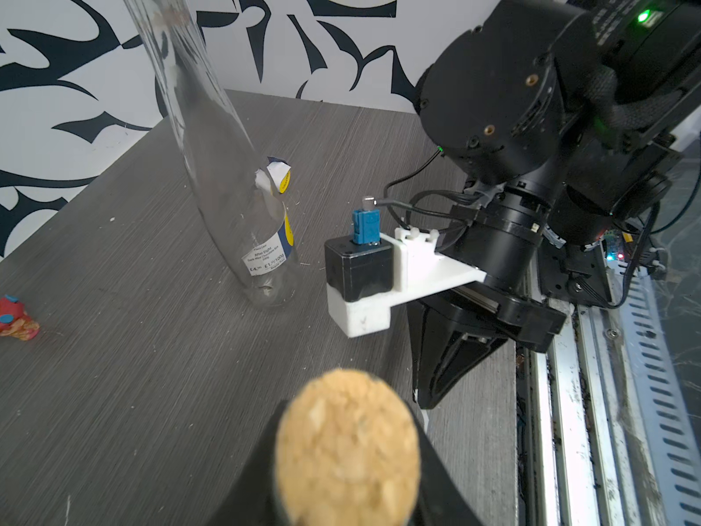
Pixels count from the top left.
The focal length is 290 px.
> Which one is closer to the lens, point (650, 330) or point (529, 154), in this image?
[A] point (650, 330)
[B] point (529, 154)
B
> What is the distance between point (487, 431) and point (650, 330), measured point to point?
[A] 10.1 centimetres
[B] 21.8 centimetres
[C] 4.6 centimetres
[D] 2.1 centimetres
B
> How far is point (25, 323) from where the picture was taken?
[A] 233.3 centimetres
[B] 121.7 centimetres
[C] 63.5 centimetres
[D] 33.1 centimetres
D
